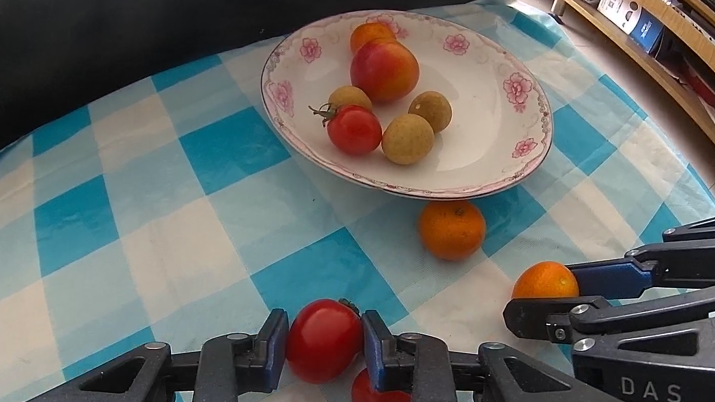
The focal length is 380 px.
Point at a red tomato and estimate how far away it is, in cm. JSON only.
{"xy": [323, 342], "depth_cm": 13.3}
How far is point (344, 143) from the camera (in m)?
0.194
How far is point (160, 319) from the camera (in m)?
0.161
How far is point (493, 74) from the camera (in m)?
0.235
